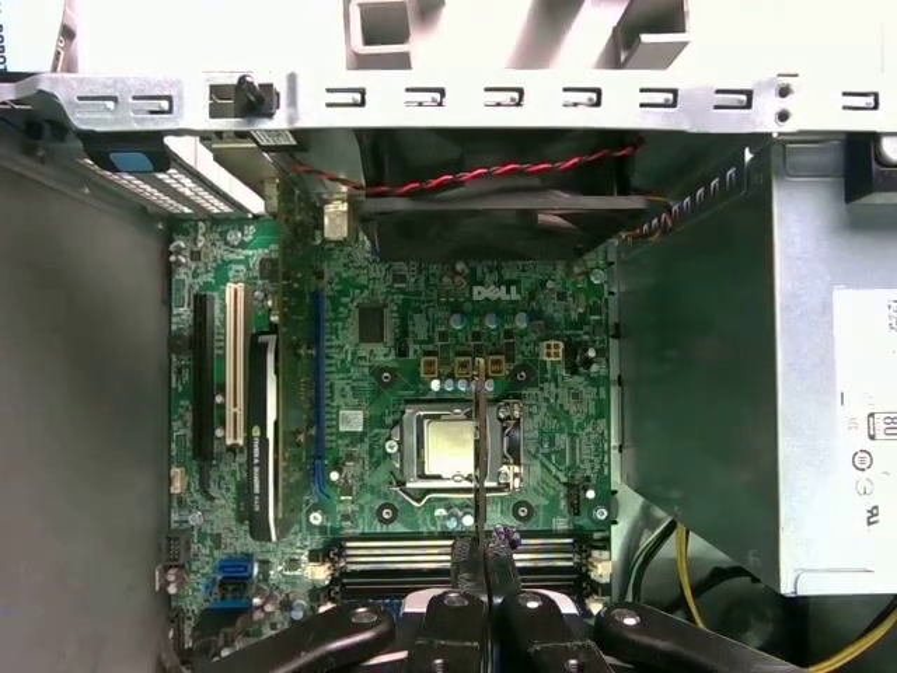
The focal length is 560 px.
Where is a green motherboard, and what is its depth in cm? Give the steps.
Pixel: (328, 361)
Opposite edges: (171, 418), (607, 418)
Size in the image = 607 − 171 = 436 px
Real size ≈ 24.2 cm
Distance = focal length × real size ÷ size in the image = 560 × 24.2 ÷ 436 = 31.1 cm
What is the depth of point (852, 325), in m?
0.170
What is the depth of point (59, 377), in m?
0.224
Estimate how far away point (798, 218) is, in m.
0.171
